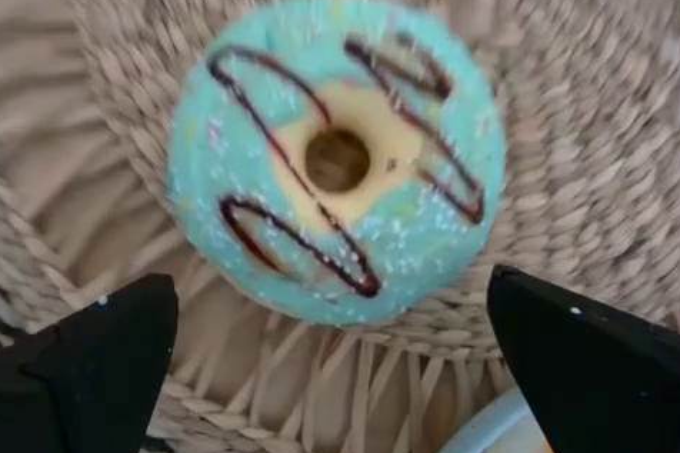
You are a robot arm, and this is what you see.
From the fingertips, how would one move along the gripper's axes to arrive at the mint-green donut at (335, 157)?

0.0 inches to the left, then 1.1 inches up, then 0.4 inches forward

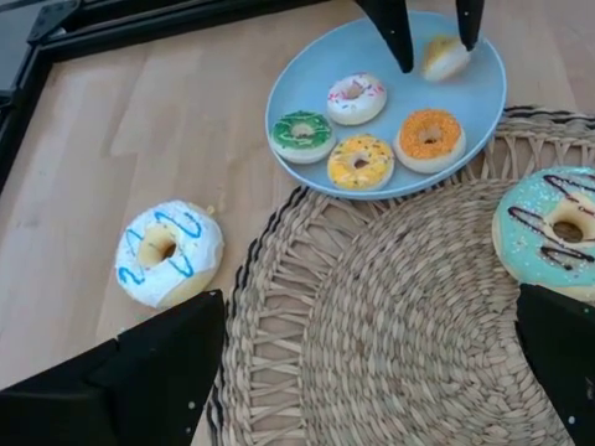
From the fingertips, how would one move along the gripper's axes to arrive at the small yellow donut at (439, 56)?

2.8 inches to the right, then 2.9 inches up, then 9.2 inches forward

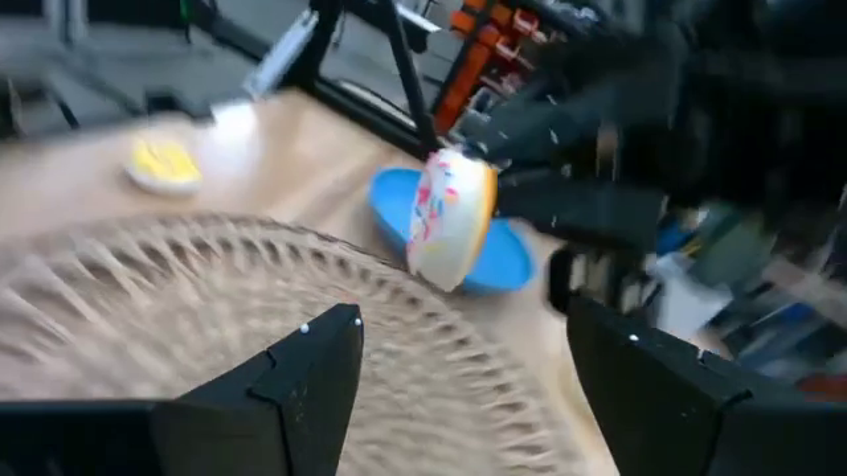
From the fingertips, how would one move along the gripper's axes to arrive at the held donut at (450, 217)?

0.2 inches to the left, then 0.7 inches up, then 1.0 inches forward

